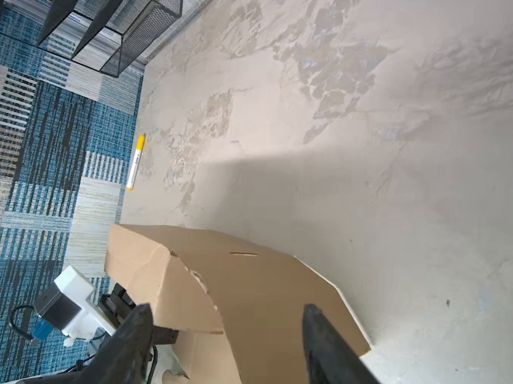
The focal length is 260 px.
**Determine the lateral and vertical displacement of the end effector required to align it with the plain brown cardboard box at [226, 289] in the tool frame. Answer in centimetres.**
Go 0.1 centimetres to the left and 5.7 centimetres down.

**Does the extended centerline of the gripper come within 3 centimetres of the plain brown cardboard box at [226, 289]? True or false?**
False

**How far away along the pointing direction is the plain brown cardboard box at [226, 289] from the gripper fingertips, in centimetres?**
Looks like 6.3 centimetres.

